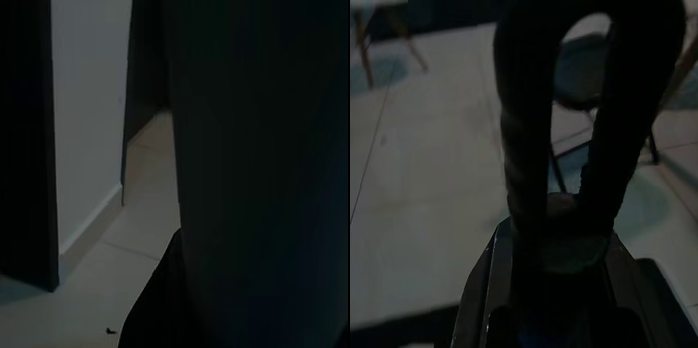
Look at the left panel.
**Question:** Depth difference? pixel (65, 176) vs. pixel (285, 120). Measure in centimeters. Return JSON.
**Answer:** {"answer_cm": 91.6}

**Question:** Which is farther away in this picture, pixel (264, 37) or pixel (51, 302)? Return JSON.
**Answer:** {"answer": "pixel (51, 302)"}

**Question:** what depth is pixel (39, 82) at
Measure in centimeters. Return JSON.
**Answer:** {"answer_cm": 80.7}

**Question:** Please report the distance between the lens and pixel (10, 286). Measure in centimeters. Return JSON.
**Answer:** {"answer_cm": 104.9}

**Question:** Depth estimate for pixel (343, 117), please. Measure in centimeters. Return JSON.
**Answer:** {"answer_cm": 4.8}

